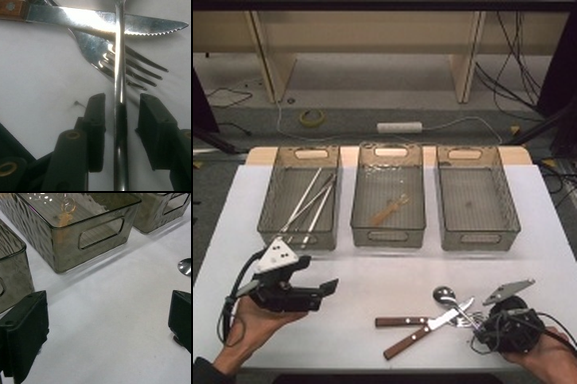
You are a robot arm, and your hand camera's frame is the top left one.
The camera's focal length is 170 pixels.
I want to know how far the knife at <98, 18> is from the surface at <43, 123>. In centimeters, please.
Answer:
8.0 cm
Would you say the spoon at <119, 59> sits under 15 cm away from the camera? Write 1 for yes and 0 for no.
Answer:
1
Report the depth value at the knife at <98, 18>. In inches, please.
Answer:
4.6 in
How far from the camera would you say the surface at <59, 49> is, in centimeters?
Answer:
12.6 cm
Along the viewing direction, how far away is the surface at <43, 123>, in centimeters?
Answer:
12.1 cm
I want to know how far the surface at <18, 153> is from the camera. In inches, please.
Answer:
4.8 in
